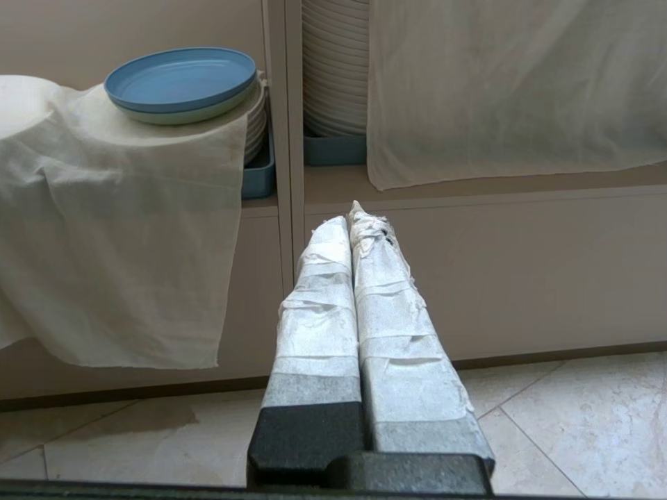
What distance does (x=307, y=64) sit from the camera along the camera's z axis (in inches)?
22.48

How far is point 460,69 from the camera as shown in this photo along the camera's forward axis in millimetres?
540

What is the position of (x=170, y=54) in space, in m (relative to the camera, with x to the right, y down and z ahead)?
(-0.235, -0.282, 0.631)

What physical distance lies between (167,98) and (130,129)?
69 millimetres

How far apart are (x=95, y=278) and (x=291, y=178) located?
27.4 cm

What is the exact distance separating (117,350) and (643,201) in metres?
0.733

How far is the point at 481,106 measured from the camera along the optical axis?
574mm

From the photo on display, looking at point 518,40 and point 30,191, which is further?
point 518,40

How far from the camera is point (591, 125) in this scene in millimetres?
593

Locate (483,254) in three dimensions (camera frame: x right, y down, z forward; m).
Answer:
(0.208, 0.007, 0.629)

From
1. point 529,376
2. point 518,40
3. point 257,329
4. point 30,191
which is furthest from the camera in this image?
point 529,376

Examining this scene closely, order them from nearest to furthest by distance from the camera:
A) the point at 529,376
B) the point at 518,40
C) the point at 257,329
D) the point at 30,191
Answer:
the point at 30,191 < the point at 518,40 < the point at 257,329 < the point at 529,376

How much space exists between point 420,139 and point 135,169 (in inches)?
13.74

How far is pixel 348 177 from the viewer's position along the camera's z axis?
1.913 feet

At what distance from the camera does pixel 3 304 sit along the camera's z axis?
20.77 inches

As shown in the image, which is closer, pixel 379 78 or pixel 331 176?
pixel 379 78

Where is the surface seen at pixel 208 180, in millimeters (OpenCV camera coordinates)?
(-145, -80, 509)

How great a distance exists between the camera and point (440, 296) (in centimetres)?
67.5

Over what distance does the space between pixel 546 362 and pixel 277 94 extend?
2.305 feet

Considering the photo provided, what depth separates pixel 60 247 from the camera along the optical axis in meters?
0.513

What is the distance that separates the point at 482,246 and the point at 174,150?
1.369 feet

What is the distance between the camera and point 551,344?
802mm

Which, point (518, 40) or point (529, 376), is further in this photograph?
point (529, 376)
